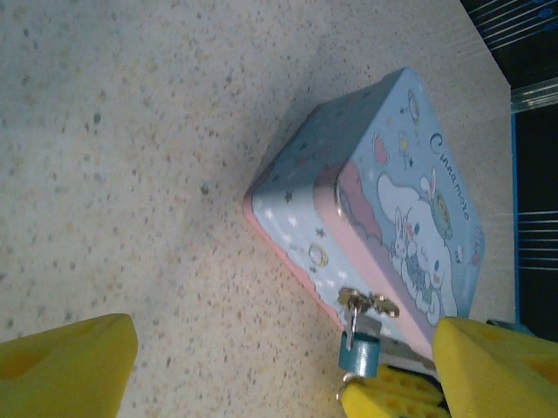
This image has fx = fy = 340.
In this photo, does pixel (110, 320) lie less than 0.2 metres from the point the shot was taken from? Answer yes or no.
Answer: yes
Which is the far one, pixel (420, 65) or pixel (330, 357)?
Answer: pixel (420, 65)
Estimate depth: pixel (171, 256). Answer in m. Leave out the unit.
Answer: 0.178
